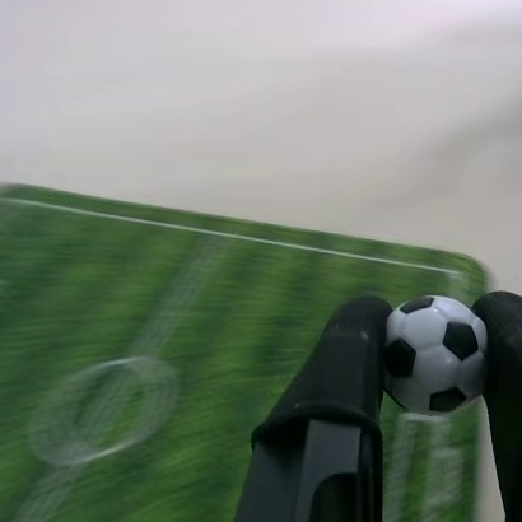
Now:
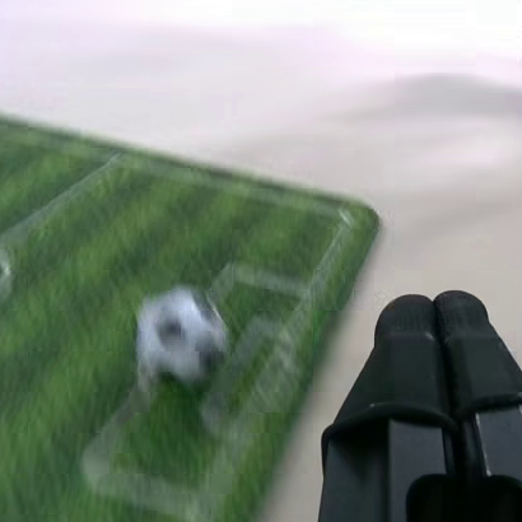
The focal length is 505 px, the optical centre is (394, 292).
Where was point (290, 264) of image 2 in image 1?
hidden
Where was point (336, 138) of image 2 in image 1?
[417, 177]
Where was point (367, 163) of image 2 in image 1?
[454, 203]
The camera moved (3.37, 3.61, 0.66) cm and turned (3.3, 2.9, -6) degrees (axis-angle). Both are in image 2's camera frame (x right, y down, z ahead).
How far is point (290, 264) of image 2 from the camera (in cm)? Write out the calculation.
In image 1: hidden, so can't triangulate
Depth by eye ~ 18.1 cm
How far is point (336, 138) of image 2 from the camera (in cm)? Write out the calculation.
In image 1: (417, 177)
Lens distortion: small
Without the rotation = (417, 177) rotated by (-3.3, -2.9, 6) degrees = (402, 209)
Parallax in y = 209 - 138 = 71 px
Pixels from centre = 209 - 292 = -83 px
Depth = (focal length * move down - pixels from centre * move ahead) / parallax = (505 * 3.61 - (-83) * 0.66) / 71 = (1823.05 - (-54.78)) / 71 = 1877.83 / 71 = 26.4 cm
